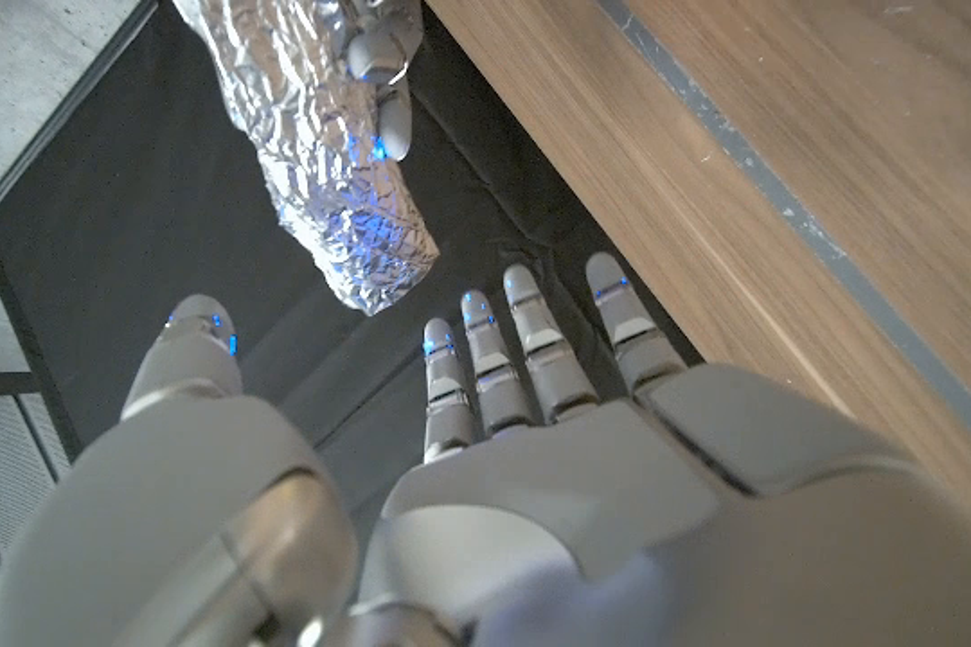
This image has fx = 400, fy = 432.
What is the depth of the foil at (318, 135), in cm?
16.8
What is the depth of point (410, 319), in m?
0.55
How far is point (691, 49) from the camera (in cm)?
23.6
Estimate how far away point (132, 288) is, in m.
0.65
